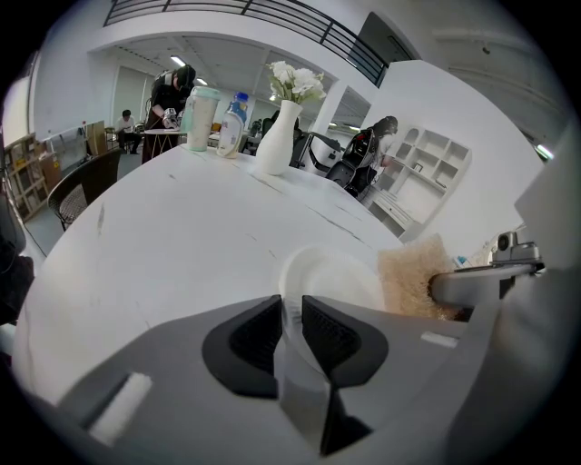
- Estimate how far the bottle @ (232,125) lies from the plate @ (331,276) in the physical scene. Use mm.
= 438
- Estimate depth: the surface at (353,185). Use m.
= 1.55
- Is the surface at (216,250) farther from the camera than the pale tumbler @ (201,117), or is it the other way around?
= pale tumbler @ (201,117)
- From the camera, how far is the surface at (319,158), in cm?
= 190
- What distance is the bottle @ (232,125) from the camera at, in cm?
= 31
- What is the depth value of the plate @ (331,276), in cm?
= 15
